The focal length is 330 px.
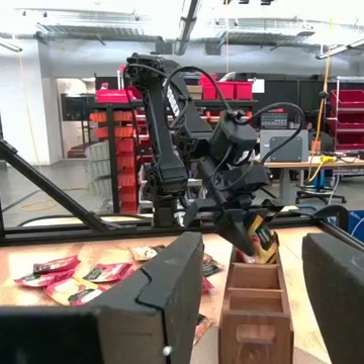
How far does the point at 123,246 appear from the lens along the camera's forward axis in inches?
28.07

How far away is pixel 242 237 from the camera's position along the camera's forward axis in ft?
1.639

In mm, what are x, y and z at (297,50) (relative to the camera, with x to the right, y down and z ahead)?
(1821, -2059, 4965)

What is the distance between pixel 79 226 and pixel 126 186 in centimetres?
191.8

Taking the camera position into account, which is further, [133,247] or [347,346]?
[133,247]

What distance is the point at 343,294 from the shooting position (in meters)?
0.072

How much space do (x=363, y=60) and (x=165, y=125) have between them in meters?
5.477

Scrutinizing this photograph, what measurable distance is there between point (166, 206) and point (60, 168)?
477.5 centimetres

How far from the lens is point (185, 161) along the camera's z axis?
2.038 feet

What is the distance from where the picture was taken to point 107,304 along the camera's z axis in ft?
0.191

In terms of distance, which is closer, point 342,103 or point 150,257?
point 150,257

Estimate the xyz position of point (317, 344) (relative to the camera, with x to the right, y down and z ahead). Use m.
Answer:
(0.166, 0.199, 0.381)

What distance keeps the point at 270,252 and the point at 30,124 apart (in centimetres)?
523.1

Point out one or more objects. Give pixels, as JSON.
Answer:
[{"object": "tray", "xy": [255, 304]}]

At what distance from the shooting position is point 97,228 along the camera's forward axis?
0.754 metres

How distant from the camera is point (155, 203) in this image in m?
0.749

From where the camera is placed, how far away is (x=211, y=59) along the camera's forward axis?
502.2cm
